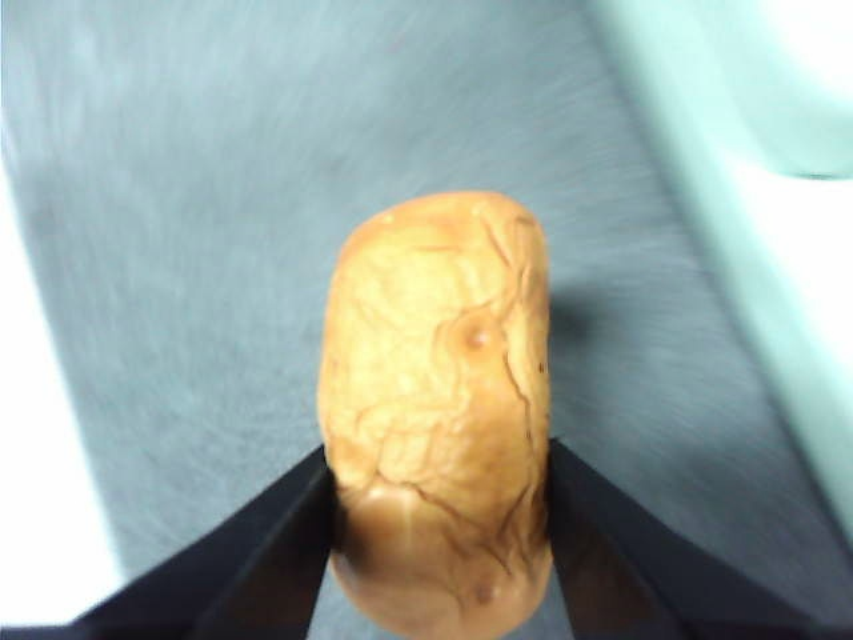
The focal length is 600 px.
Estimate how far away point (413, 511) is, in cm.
9.7
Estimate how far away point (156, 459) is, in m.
0.184
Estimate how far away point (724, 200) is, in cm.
15.8
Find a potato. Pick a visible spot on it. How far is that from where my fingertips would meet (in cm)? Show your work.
Where the fingertips would meet: pixel (441, 462), depth ≈ 12.3 cm
Potato: pixel (433, 387), depth ≈ 9.7 cm
Forward = object depth − fingertip depth = 9.7 − 12.3 = -2.6 cm
Right of the fingertips ≈ -0.1 cm
Down from the fingertips ≈ -1.8 cm
Total distance = √(forward² + right² + down²) = √((-2.6)² + (-0.1)² + (-1.8)²) = 3.2 cm
